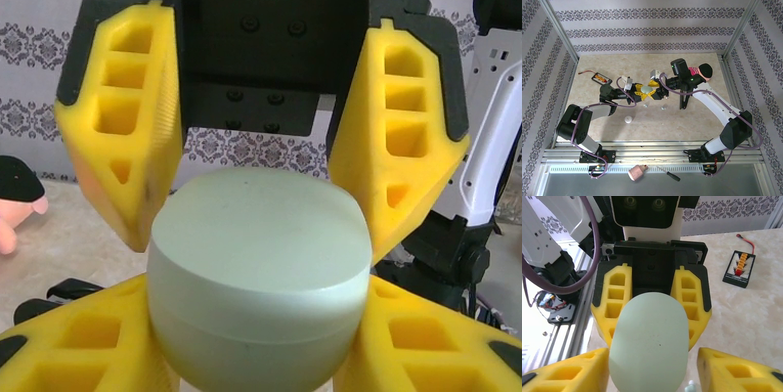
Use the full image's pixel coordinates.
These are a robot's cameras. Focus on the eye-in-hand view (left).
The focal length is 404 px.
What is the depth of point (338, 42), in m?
0.14
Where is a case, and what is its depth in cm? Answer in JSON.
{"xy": [259, 249], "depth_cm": 6.8}
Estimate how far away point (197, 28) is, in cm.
13.9
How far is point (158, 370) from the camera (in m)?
0.07
